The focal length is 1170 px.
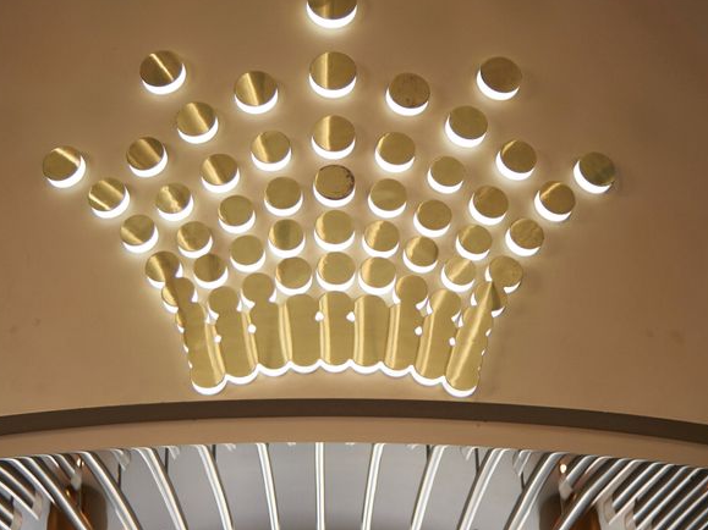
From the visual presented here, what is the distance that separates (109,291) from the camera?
427 cm

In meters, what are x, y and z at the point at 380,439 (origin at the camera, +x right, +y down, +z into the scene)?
(0.10, 0.63, 4.18)

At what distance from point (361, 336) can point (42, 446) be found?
1240 mm

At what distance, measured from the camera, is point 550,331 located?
422 cm

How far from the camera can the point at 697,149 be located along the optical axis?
14.5 feet

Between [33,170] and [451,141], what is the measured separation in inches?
61.8

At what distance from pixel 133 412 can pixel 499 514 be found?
288 centimetres

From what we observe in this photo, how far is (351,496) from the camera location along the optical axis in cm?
641

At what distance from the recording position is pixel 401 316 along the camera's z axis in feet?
13.8

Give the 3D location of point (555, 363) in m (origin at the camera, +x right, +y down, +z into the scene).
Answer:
(0.72, 0.35, 4.18)

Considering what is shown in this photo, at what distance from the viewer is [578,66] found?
4.44 m

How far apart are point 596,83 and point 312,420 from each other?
166cm

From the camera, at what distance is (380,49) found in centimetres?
438

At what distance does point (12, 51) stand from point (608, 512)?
3.17 meters

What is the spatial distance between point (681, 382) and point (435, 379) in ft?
2.89

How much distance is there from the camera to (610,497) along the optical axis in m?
5.19

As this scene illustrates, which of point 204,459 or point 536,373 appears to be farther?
point 204,459

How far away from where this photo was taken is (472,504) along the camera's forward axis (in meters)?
4.96

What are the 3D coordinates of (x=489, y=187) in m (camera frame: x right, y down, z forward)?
(0.50, -0.28, 4.28)
